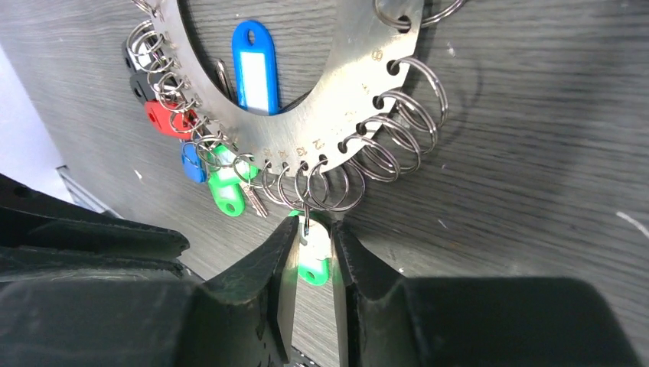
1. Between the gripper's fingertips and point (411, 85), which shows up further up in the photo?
point (411, 85)
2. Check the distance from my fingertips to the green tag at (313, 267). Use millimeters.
32 mm
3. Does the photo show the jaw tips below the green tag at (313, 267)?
no
